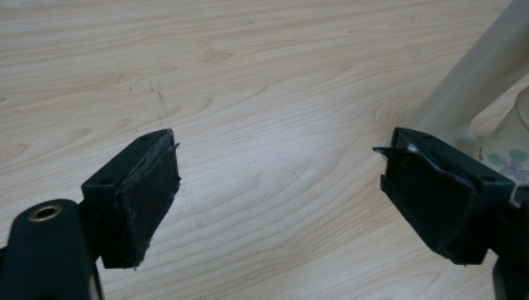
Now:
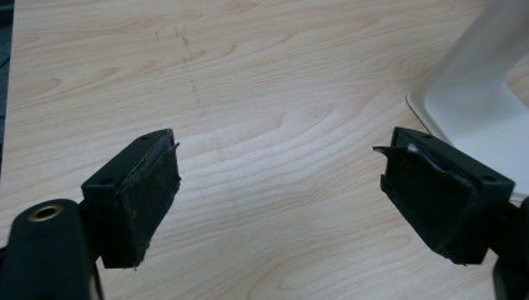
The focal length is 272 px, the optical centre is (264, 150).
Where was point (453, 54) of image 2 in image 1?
[420, 114]
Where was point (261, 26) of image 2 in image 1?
[237, 78]
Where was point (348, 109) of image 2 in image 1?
[325, 163]
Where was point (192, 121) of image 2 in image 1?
hidden
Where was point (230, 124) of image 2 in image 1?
[207, 186]
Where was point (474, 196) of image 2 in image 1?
on the gripper
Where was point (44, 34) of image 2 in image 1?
[11, 94]
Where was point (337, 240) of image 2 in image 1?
out of view
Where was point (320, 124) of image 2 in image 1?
[297, 181]
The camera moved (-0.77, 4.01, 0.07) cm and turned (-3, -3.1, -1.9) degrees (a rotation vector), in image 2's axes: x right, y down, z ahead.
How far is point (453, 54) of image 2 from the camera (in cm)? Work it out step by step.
Same point in image 1: (420, 114)
Lens distortion: small
With the camera's turn undone = (420, 114) rotated by (3, 3.1, 1.9) degrees = (443, 104)
Shift in y = 104 - 54 = 50 px
Pixels from centre = 104 - 150 = -46 px
Depth = (focal length × move down - pixels from centre × move ahead) / shift = (272 × 4.01 - (-46) × 0.07) / 50 = (1090.72 - (-3.22)) / 50 = 1093.94 / 50 = 21.9 cm
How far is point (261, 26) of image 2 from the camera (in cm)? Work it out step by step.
Same point in image 1: (237, 78)
Lens distortion: small
With the camera's turn undone = (237, 78) rotated by (3, 3.1, 1.9) degrees = (254, 62)
Shift in y = 62 - 26 = 36 px
Pixels from centre = 62 - 150 = -88 px
Depth = (focal length × move down - pixels from centre × move ahead) / shift = (272 × 4.01 - (-88) × 0.07) / 36 = (1090.72 - (-6.16)) / 36 = 1096.88 / 36 = 30.5 cm
